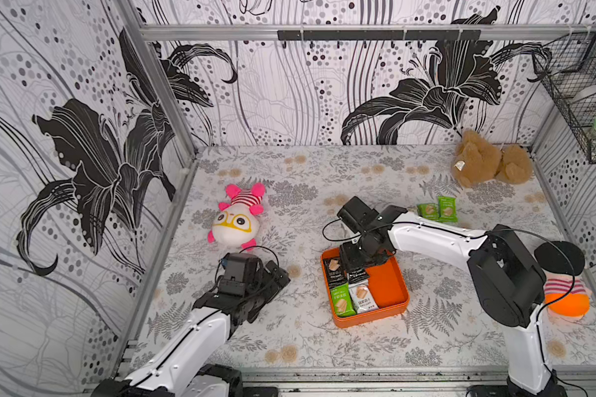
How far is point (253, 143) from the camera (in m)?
1.261
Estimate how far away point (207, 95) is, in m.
1.105
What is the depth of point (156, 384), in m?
0.440
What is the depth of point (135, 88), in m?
0.954
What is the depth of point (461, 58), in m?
1.028
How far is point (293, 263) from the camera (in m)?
0.975
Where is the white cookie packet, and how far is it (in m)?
(364, 301), 0.871 m
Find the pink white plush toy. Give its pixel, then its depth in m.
(236, 222), 0.960 m
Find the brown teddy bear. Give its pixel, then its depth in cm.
(478, 162), 106.9 cm
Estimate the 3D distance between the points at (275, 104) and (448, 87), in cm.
53.8
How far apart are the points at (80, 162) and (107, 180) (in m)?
0.089
